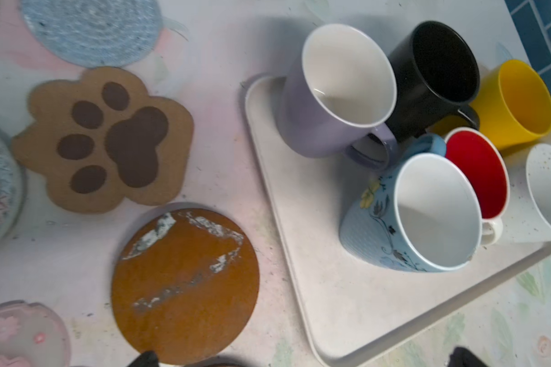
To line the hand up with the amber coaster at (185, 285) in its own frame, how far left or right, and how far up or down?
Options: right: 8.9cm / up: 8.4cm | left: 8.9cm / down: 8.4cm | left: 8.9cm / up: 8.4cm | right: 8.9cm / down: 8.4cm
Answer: left: 8.9cm / down: 8.4cm
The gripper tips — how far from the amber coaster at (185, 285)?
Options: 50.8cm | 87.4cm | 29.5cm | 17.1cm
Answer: 17.1cm
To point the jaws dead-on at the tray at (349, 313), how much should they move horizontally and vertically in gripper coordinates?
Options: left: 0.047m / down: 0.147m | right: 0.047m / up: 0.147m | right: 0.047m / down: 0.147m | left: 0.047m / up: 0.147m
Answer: right: 0.047m / down: 0.147m
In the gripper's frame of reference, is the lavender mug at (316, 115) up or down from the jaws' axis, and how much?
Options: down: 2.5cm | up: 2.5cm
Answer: up: 2.5cm
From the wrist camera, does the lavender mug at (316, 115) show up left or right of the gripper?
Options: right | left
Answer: right
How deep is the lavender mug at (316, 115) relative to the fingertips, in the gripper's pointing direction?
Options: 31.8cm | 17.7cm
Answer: 17.7cm
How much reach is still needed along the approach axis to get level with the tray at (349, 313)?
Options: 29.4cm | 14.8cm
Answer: 14.8cm
